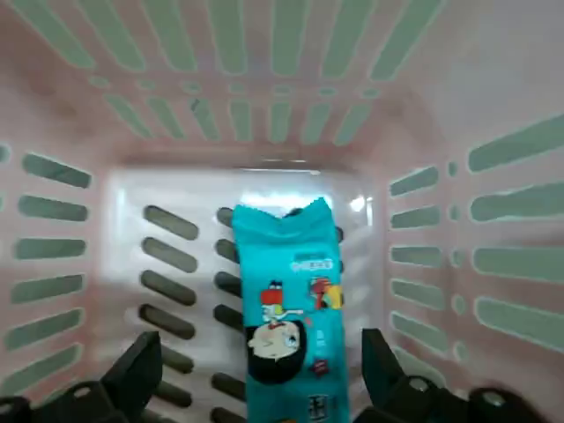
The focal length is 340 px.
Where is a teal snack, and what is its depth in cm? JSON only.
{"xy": [296, 299], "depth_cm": 15.6}
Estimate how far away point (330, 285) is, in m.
0.158
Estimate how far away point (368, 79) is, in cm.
11.8
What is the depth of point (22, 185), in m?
0.129
